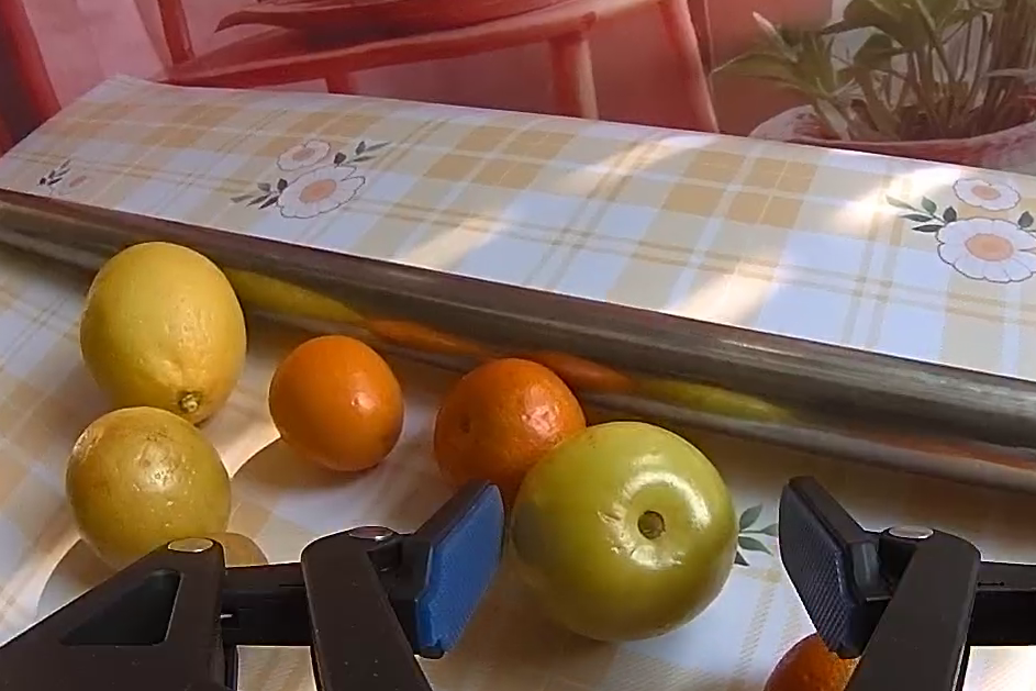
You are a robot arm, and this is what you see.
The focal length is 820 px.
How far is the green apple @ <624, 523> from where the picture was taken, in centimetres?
15.4 cm

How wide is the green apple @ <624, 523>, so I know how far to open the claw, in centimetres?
4.5 cm

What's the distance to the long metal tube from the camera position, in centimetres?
18.1 cm

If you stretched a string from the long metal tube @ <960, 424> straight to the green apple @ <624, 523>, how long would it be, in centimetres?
8.4 cm

